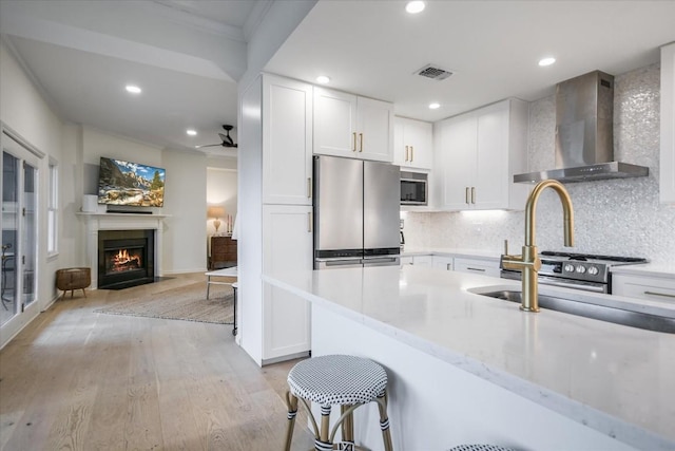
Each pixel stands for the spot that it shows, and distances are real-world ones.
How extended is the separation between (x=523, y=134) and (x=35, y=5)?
405 cm

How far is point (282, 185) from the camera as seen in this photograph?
2949 mm

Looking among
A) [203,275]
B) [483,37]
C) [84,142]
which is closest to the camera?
[483,37]

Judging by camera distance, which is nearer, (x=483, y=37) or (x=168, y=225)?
(x=483, y=37)

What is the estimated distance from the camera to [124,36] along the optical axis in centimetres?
256

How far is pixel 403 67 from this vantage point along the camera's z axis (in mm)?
2746

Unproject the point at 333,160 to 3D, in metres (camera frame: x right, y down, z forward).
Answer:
(-0.03, -0.58, 3.13)

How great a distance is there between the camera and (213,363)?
2891mm

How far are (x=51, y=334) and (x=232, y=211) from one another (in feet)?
19.1

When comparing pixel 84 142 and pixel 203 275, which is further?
pixel 203 275

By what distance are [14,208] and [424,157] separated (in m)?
4.26

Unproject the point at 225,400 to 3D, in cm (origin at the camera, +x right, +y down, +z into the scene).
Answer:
(-73, 114, 230)

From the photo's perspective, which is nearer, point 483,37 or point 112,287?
point 483,37

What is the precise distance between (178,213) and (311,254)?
17.5ft

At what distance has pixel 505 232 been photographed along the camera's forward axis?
3.77m

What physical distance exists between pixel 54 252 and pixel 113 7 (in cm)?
394

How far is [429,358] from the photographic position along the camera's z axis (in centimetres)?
113

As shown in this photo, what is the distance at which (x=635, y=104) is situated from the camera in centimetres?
284

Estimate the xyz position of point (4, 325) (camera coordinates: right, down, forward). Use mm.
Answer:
(-3070, 924, 3279)

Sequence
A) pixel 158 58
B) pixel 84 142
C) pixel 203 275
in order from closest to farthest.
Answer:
1. pixel 158 58
2. pixel 84 142
3. pixel 203 275

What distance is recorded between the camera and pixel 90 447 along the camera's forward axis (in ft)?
5.95

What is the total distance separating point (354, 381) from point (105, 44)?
2905 millimetres

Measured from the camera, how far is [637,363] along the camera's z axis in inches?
25.4
